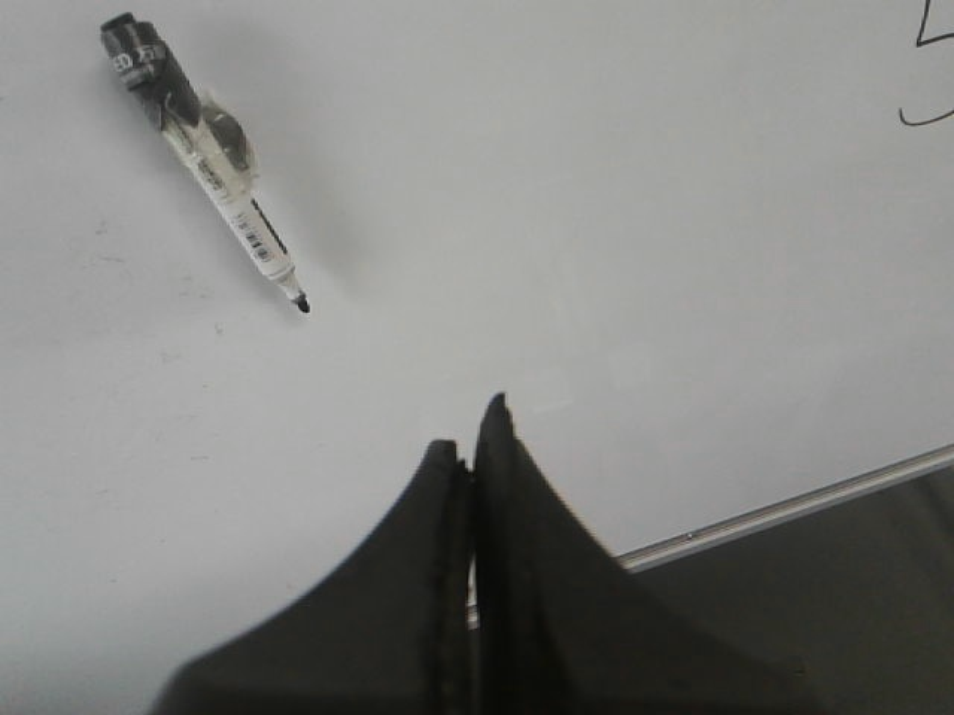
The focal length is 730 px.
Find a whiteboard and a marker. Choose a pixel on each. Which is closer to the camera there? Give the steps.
Whiteboard: at (661, 222), depth: about 38.1 cm
Marker: at (203, 134), depth: about 28.7 cm
Comparison: 28.7 < 38.1
Closer to the camera: marker
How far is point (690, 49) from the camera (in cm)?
34.8
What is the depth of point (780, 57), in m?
0.361
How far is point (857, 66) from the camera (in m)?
0.373
